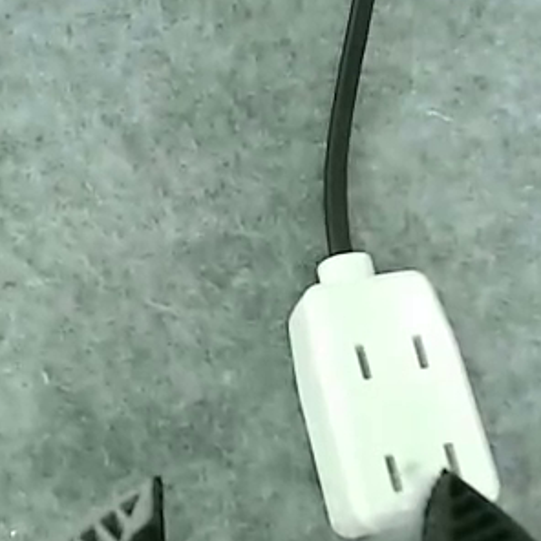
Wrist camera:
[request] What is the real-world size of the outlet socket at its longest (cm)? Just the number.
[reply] 5.5
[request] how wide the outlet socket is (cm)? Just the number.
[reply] 3.3
